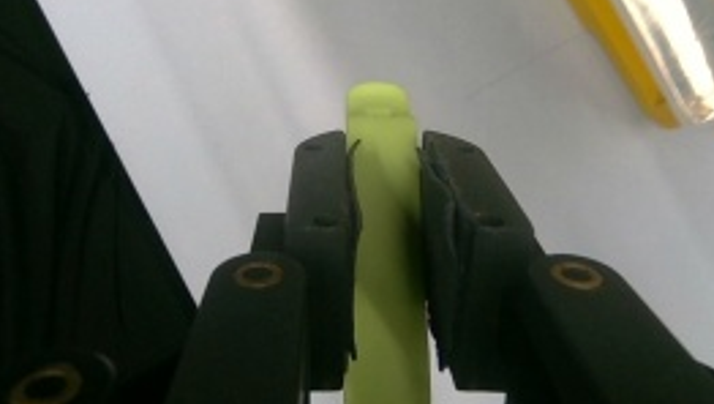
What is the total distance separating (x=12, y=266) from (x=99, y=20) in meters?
0.19

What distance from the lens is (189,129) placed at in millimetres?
381

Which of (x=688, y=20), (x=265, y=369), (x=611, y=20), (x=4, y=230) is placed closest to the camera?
(x=265, y=369)

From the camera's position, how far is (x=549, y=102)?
376 mm

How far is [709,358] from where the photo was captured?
375 millimetres

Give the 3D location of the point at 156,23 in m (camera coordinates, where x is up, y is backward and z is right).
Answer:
(0.118, -0.380, -0.132)

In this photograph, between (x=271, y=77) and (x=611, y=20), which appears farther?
(x=271, y=77)

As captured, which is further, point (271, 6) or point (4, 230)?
point (4, 230)

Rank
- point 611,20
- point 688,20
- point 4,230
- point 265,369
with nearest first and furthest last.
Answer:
point 265,369
point 688,20
point 611,20
point 4,230

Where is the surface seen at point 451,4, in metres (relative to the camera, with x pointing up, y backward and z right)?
(0.127, -0.377, 0.060)

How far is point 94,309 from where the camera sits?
1.432 ft

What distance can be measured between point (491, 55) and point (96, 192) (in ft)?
1.00

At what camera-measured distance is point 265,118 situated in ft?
1.25

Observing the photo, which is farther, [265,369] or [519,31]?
[519,31]

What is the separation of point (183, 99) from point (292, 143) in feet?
0.25

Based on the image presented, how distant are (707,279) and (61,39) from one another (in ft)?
1.45

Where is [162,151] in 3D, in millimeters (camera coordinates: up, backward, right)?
(33, -381, -127)

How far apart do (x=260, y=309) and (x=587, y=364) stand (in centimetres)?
3.3

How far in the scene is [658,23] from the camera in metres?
0.31

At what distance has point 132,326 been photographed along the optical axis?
0.43 m

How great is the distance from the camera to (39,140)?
17.11 inches

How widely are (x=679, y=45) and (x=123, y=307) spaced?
39.7cm

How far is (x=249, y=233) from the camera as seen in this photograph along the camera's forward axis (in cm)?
38.1
